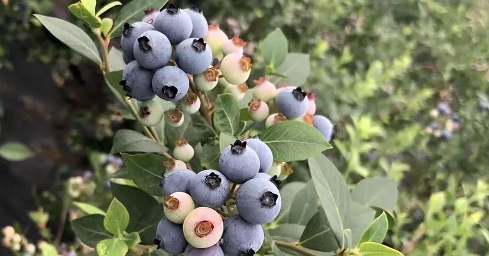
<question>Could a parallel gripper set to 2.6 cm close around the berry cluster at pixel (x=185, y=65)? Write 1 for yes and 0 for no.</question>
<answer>0</answer>
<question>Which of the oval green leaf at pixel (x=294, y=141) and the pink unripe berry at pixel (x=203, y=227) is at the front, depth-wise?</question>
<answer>The pink unripe berry is the nearer one.</answer>
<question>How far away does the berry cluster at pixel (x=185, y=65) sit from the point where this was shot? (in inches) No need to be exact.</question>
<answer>That's 8 in.</answer>
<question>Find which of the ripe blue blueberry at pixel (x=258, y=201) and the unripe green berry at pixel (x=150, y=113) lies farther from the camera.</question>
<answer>Probably the unripe green berry.</answer>
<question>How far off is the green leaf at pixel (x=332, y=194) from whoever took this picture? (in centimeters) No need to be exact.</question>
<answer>Close to 24 cm.</answer>
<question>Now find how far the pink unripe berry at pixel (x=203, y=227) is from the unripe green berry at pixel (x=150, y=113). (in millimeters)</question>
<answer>approx 61 mm</answer>
